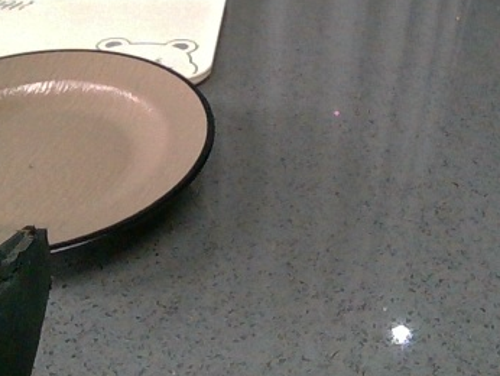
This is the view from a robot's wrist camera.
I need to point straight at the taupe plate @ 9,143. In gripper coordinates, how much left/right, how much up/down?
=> left: 6.1 inches / down: 5.6 inches
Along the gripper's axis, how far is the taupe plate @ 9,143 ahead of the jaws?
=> roughly 9.9 inches
